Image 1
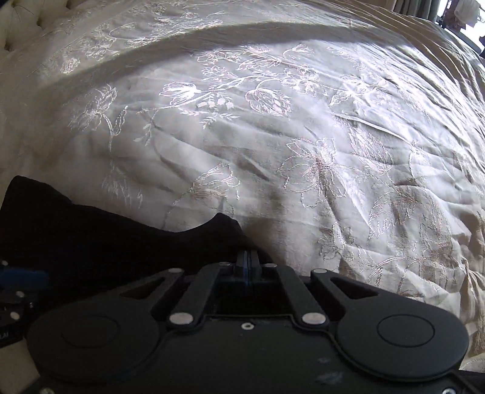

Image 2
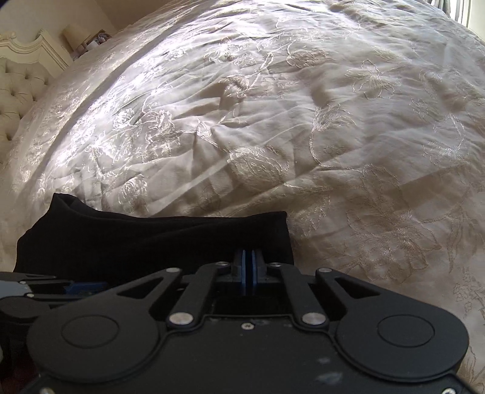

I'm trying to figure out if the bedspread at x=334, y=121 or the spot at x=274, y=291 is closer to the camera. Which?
spot at x=274, y=291
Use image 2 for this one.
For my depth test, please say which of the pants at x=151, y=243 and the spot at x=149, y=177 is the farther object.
spot at x=149, y=177
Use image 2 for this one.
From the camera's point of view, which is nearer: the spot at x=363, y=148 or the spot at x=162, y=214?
spot at x=363, y=148
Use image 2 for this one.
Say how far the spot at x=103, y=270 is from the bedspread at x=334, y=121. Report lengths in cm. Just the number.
29.7
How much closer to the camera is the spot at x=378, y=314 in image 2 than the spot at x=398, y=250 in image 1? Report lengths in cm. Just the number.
11.8
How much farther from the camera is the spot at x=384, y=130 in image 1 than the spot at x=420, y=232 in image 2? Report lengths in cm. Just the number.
10.0
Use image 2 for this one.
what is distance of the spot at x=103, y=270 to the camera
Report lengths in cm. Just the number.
20.9
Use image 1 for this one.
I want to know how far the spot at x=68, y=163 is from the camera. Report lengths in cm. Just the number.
19.7
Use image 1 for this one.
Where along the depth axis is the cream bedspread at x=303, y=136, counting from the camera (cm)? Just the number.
22.0
